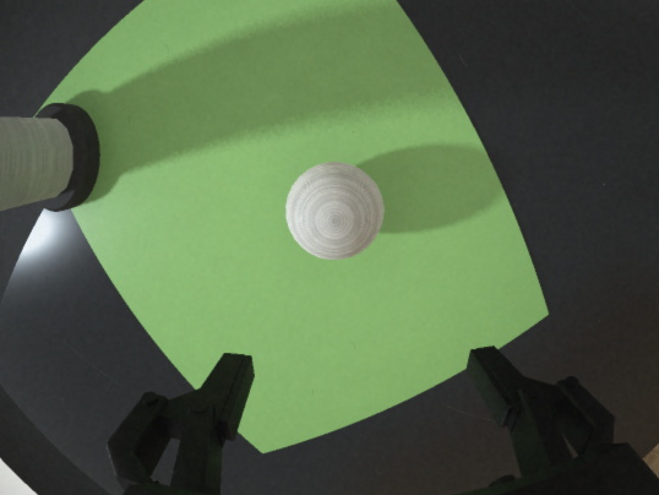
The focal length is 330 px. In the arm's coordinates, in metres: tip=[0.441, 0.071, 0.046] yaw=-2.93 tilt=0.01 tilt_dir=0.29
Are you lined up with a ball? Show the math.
Ball: at (335, 211)
Spot straight below the gripper: (348, 251)
Offset right in the image ≈ -0.010 m
Offset up in the image ≈ 0.039 m
Image right, in the arm's axes = (cos(yaw), sin(yaw)) = (cos(-2.93), sin(-2.93)) = (-0.978, -0.210)
Image up, in the arm's axes = (-sin(yaw), cos(yaw)) = (0.210, -0.978)
Move = offset right × image right + offset up × image up = -0.010 × (-0.978, -0.210) + 0.039 × (0.210, -0.978) = (0.018, -0.036) m
New position = tip + move = (0.441, 0.071) + (0.018, -0.036) = (0.459, 0.035) m
Length of the move = √(0.018² + (-0.036)²) = 0.040 m
Lined up (within 0.02 m)? 0.040 ≥ 0.02, so no
